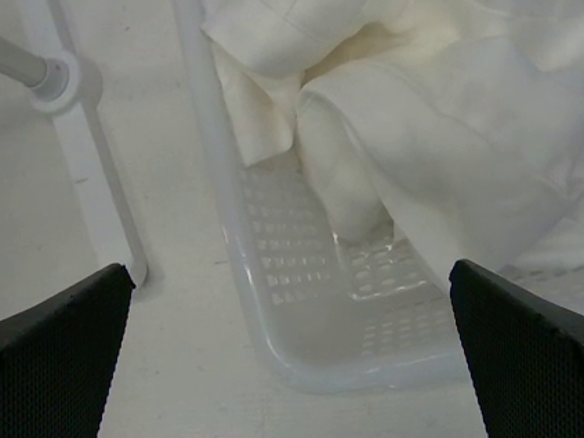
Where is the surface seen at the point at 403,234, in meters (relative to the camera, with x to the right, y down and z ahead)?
(0.058, 0.008, 0.281)

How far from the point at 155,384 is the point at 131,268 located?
0.087 metres

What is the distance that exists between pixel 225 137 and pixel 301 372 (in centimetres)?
13.2

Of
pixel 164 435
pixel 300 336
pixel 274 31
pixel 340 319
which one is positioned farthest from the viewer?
pixel 164 435

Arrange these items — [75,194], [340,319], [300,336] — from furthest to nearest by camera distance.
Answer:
[75,194]
[340,319]
[300,336]

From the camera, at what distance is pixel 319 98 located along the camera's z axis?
0.937 ft

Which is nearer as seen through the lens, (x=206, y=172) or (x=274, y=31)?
(x=274, y=31)

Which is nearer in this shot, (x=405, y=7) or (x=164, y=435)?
(x=405, y=7)

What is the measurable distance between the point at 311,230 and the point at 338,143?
3.04 inches

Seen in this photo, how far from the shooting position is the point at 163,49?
17.30 inches

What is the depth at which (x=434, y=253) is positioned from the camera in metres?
0.269

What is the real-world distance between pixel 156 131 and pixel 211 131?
145mm

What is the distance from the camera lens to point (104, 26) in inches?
18.00

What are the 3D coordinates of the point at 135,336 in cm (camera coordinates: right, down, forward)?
(-11.8, 8.8, 41.4)

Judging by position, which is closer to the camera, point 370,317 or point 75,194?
point 370,317

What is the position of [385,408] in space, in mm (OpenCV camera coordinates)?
(62, 125, 363)

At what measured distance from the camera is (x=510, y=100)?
0.238 m

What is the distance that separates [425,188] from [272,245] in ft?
0.311

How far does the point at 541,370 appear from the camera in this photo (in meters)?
0.096

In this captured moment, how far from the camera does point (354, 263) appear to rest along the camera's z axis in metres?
0.374

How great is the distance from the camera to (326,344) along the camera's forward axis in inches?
11.68

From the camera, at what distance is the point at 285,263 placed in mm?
315

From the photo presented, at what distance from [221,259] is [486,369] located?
0.976 feet
